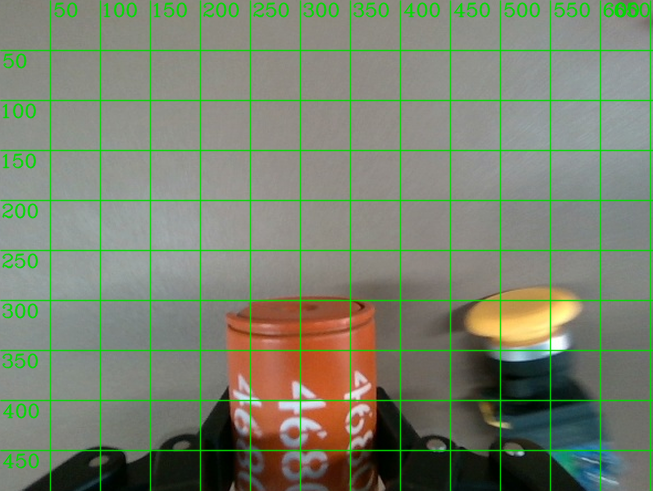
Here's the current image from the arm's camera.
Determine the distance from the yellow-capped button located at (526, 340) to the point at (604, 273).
Going straight from the yellow-capped button located at (526, 340) to the point at (604, 273) covers 50 millimeters.
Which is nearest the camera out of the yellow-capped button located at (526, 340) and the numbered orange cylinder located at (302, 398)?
Checking the yellow-capped button located at (526, 340) against the numbered orange cylinder located at (302, 398), the one with less depth is the numbered orange cylinder.
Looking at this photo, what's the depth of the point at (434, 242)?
From the look of it, the point at (434, 242) is 179 millimeters from the camera.
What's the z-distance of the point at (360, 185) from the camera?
From where the picture was taken, the point at (360, 185) is about 181 millimeters away.
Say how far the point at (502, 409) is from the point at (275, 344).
The 3D distance between the point at (502, 409) and the point at (275, 344) comes to 102 millimeters.
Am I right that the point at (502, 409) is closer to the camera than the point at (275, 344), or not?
No
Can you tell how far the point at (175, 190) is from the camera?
The distance between the lens and the point at (175, 190) is 193 millimeters.
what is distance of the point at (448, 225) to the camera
Along the camera's viewing axis, the point at (448, 225) is 177 millimeters out.
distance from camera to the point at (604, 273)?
The estimated depth of the point at (604, 273) from the camera is 170 millimeters.
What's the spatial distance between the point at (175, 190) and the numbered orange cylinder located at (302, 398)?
The distance from the point at (175, 190) to the numbered orange cylinder located at (302, 398) is 122 millimeters.
